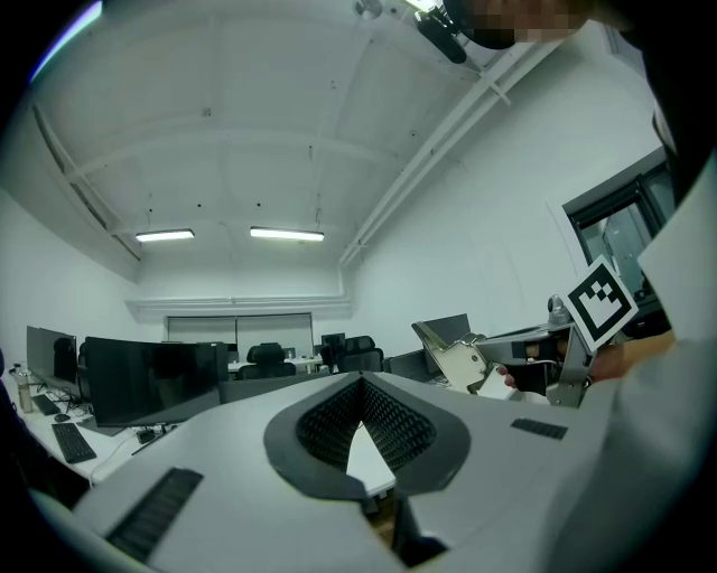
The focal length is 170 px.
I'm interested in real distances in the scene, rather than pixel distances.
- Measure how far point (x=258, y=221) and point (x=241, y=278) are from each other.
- about 4.3 feet
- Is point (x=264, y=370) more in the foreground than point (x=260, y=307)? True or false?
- true
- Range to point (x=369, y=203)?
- about 9.6 feet
